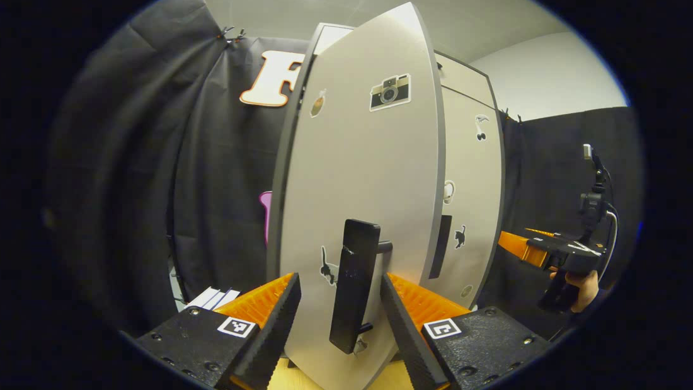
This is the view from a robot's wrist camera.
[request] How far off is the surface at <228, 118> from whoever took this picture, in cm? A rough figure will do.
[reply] Maybe 55 centimetres.
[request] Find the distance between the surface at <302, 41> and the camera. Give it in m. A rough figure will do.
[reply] 0.61 metres.
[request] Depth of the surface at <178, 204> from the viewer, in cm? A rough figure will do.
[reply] I'd estimate 45 centimetres.
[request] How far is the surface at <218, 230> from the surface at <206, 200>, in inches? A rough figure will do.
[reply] approx 5 inches
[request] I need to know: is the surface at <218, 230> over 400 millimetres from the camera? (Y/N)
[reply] Y
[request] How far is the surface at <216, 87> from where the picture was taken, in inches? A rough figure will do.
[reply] The depth is 20 inches.
